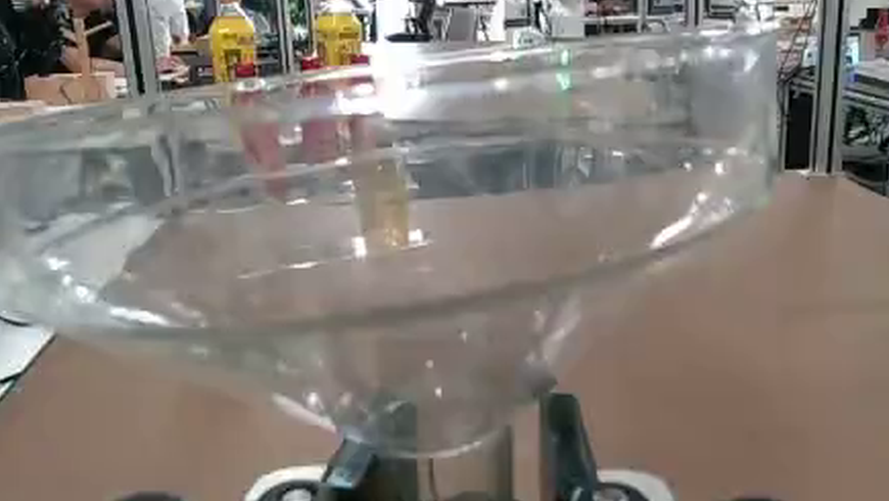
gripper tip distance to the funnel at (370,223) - 6.2 centimetres.
